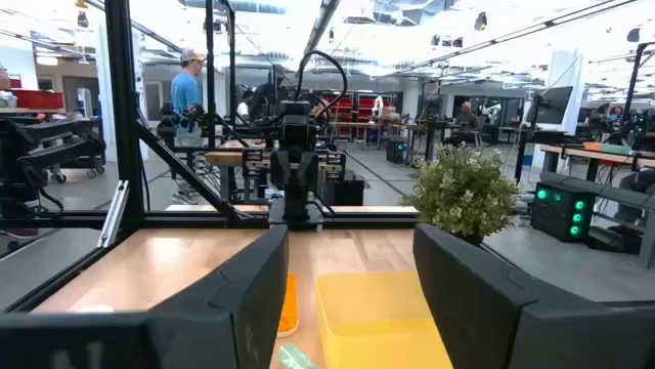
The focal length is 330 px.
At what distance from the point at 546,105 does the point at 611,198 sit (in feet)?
4.452

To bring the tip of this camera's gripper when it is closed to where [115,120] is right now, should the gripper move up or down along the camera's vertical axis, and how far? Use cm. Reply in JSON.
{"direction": "up", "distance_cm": 14.8}

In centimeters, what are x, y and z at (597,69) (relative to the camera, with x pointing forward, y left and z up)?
(431.0, -353.0, 150.3)

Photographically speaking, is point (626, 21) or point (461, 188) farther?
point (626, 21)

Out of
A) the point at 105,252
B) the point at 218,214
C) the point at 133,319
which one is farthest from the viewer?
the point at 218,214

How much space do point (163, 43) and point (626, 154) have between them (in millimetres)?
5367

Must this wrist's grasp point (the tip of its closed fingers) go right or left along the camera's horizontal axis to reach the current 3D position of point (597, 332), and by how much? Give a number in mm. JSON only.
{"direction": "right", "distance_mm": 26}

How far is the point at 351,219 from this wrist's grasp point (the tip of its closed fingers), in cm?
71.0

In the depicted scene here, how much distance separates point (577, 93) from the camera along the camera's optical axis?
161.88 inches

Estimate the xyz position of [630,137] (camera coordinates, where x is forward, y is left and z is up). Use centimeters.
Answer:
(321.8, -296.4, 45.1)

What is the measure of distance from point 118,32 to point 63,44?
17.981ft

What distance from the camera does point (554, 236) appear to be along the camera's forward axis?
3.335m

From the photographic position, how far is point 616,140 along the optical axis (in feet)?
10.554

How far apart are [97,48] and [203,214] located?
5.187 metres

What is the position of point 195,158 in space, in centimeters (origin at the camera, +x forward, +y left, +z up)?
(231.9, 92.1, 18.0)

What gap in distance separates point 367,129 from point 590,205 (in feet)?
9.776

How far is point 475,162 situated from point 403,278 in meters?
0.231

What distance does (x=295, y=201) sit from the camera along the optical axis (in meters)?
0.776

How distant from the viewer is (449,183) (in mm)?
532

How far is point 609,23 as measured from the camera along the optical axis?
172.14 inches

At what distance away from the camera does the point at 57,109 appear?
14.118 ft

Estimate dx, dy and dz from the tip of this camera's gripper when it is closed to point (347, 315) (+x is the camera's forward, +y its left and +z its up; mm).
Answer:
(316, -15, -149)

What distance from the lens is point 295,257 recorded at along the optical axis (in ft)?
2.063

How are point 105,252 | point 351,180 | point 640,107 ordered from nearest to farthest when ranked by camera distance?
point 105,252, point 351,180, point 640,107

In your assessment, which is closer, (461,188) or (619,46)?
(461,188)

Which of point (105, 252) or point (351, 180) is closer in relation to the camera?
point (105, 252)

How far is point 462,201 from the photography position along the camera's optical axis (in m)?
0.521
